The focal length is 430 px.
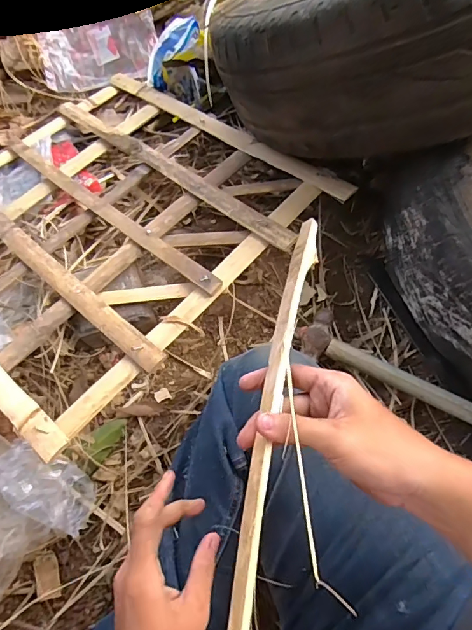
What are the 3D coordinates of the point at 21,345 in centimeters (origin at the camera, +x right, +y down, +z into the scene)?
(-27.6, 4.0, 55.1)

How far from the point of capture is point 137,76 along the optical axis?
2.773ft

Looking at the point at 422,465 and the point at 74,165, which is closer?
the point at 422,465

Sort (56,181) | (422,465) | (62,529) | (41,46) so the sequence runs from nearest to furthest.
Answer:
1. (422,465)
2. (62,529)
3. (56,181)
4. (41,46)

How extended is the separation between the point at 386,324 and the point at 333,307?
7.8cm

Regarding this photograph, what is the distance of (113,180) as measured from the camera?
0.724m

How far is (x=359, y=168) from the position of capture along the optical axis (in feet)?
2.310

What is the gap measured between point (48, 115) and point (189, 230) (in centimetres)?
41.6

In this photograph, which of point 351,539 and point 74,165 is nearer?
point 351,539

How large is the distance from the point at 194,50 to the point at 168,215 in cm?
33.1

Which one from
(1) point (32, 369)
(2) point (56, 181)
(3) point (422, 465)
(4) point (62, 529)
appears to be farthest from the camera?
(2) point (56, 181)

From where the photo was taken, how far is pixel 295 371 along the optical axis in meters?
0.327

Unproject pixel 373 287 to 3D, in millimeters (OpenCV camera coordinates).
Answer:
(204, -40, 637)

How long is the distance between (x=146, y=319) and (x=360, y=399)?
359mm

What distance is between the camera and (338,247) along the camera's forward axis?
659mm

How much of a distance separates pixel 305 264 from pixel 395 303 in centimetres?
29.1

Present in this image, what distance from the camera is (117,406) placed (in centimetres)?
58.5

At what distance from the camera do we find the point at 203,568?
1.080ft

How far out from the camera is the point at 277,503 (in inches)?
16.59

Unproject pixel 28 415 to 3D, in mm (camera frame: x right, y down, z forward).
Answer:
(-234, 113, 484)

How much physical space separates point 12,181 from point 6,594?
24.44 inches

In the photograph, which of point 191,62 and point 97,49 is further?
point 97,49

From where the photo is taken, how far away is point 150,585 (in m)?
0.302
